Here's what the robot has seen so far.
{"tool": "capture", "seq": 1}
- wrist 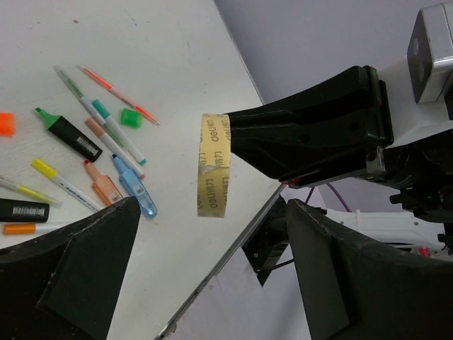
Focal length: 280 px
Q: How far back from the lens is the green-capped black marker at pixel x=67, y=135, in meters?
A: The camera sees the green-capped black marker at pixel x=67, y=135 at a depth of 0.379 metres.
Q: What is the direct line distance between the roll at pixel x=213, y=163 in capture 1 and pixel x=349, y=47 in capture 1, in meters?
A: Taking depth into account, the roll at pixel x=213, y=163 in capture 1 and pixel x=349, y=47 in capture 1 are 0.635 metres apart.
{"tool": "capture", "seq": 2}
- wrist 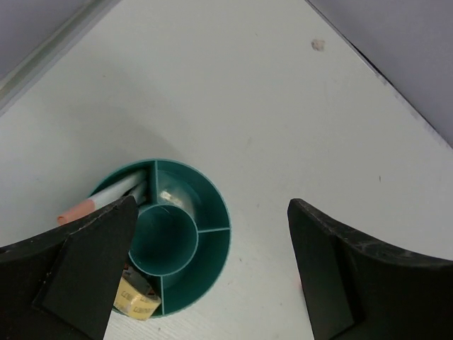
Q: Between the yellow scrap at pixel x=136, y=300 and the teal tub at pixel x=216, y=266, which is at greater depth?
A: Of the yellow scrap at pixel x=136, y=300 and the teal tub at pixel x=216, y=266, the camera is farther from the teal tub.
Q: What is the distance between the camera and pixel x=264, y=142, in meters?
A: The image puts pixel x=264, y=142 at a depth of 0.427 metres.
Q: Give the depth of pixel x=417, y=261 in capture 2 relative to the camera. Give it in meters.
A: From where the picture was taken, pixel x=417, y=261 in capture 2 is about 0.064 metres away.
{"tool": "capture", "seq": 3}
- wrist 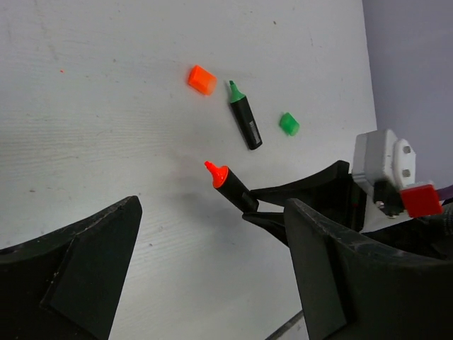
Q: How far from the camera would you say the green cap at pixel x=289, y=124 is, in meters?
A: From the look of it, the green cap at pixel x=289, y=124 is 0.447 metres from the camera.
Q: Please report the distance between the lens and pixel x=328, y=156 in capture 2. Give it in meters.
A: The estimated depth of pixel x=328, y=156 in capture 2 from the camera is 0.469 metres.
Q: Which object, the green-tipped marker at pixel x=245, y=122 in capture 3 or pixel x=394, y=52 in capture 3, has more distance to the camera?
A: Comparing the green-tipped marker at pixel x=245, y=122 in capture 3 with pixel x=394, y=52 in capture 3, the object at greater depth is pixel x=394, y=52 in capture 3.
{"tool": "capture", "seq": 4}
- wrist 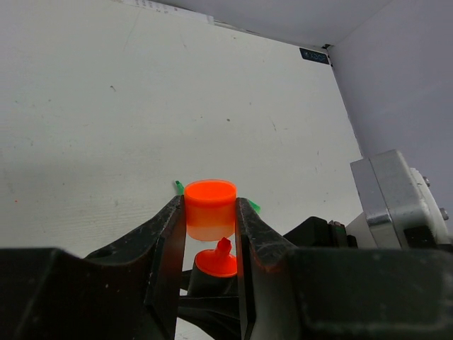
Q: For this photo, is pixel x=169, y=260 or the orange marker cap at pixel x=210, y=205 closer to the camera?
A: Looking at pixel x=169, y=260 and the orange marker cap at pixel x=210, y=205, what sits nearer the lens is pixel x=169, y=260.
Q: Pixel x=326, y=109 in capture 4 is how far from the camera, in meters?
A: Seen from the camera, pixel x=326, y=109 in capture 4 lies at a depth of 0.687 metres.
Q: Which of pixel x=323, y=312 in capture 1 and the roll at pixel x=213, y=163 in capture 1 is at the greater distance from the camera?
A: Of pixel x=323, y=312 in capture 1 and the roll at pixel x=213, y=163 in capture 1, the camera is farther from the roll at pixel x=213, y=163 in capture 1.
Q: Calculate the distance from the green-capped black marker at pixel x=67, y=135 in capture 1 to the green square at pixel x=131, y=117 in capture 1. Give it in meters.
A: As the crow flies, the green-capped black marker at pixel x=67, y=135 in capture 1 to the green square at pixel x=131, y=117 in capture 1 is 0.108 metres.
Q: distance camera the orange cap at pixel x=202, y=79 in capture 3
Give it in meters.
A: Along the camera's viewing axis, the orange cap at pixel x=202, y=79 in capture 3 is 0.337 metres out.
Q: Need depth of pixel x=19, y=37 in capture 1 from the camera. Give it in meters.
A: Along the camera's viewing axis, pixel x=19, y=37 in capture 1 is 0.373 metres out.
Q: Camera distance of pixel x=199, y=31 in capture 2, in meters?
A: Pixel x=199, y=31 in capture 2 appears at a camera distance of 0.407 metres.
